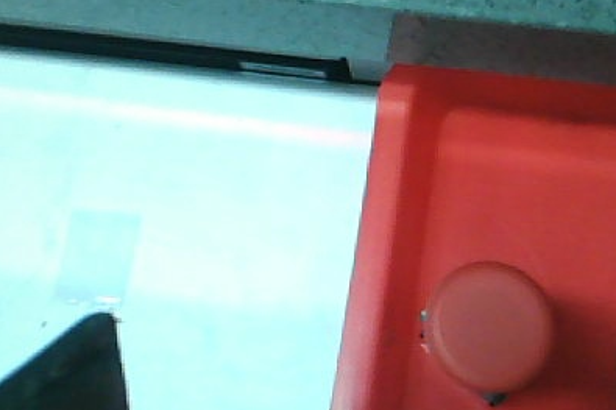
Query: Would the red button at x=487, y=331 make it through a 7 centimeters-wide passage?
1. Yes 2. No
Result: 1. Yes
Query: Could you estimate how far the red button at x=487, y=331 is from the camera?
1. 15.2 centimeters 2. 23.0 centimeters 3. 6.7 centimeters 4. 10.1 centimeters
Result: 2. 23.0 centimeters
